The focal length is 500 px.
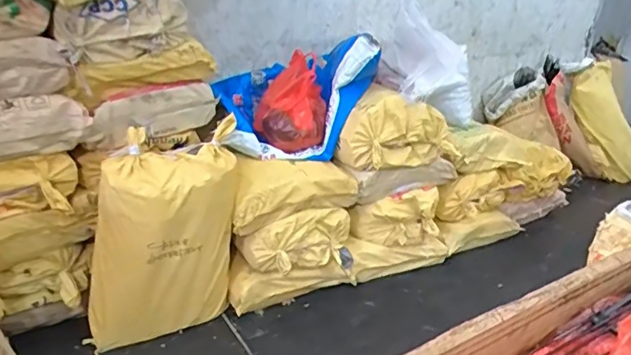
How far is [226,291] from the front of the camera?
164.5 centimetres

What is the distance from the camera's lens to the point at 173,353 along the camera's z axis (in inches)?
60.98

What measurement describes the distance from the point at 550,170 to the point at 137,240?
1.762m

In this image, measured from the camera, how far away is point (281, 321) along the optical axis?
67.63 inches

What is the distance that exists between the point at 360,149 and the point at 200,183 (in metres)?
0.559

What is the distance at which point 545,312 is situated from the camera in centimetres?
45.0

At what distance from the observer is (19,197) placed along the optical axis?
4.610 feet

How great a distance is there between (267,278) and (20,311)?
0.765 m

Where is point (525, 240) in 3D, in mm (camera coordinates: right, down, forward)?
(921, 274, 2215)

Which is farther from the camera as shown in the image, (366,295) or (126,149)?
(366,295)

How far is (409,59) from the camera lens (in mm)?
1717

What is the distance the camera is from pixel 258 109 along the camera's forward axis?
5.728ft

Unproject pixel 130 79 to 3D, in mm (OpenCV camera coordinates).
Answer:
(-523, -277, 1428)

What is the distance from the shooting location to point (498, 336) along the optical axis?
1.365 feet

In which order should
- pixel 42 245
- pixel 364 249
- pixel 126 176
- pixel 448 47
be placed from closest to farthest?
1. pixel 126 176
2. pixel 42 245
3. pixel 448 47
4. pixel 364 249

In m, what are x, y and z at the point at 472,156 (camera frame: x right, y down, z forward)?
(0.595, -0.078, 1.906)

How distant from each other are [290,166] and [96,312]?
73.1cm

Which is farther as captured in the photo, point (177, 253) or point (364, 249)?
point (364, 249)

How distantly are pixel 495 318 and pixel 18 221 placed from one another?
1.417 metres

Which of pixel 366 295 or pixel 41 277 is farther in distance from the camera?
pixel 366 295

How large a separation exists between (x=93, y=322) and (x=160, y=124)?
629mm

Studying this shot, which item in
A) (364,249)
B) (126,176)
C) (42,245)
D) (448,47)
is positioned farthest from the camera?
(364,249)

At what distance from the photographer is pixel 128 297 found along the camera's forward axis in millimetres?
1488
